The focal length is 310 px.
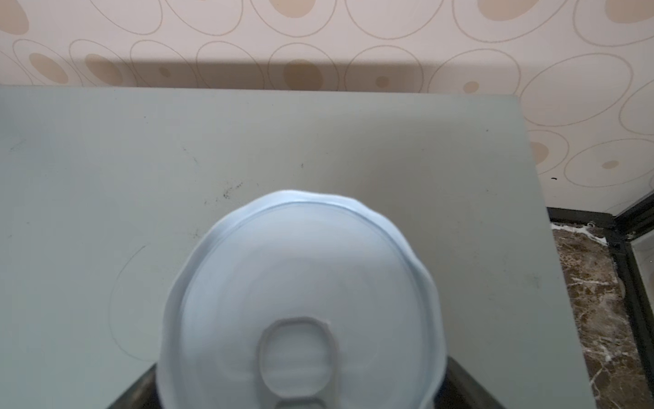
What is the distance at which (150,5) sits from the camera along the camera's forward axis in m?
0.372

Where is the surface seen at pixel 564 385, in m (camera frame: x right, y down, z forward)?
(0.090, 0.064, 0.125)

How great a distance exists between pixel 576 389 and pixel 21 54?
2.480 ft

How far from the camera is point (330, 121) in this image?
7.74 inches

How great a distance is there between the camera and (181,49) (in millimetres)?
420

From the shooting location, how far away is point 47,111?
0.218 meters

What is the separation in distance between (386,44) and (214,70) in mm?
248

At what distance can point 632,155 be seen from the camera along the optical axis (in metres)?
0.456

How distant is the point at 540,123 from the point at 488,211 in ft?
1.171

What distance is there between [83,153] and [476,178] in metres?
0.248

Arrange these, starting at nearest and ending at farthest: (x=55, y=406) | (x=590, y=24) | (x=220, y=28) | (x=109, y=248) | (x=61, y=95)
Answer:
1. (x=55, y=406)
2. (x=109, y=248)
3. (x=61, y=95)
4. (x=590, y=24)
5. (x=220, y=28)

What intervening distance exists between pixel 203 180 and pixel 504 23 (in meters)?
0.345

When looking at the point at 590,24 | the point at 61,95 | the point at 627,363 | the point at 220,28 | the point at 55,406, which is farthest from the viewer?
the point at 627,363

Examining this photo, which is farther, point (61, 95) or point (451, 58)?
point (451, 58)

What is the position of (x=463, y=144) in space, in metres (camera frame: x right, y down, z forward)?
(0.077, -0.033, 0.183)

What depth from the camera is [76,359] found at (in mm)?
136

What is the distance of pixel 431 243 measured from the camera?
0.509ft

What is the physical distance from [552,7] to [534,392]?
13.54 inches

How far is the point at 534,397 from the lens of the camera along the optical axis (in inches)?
4.89

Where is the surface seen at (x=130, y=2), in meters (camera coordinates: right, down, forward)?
(-0.254, -0.243, 0.372)

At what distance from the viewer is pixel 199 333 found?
3.16 inches

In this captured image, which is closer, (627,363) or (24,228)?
(24,228)

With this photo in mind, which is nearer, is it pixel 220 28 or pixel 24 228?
pixel 24 228
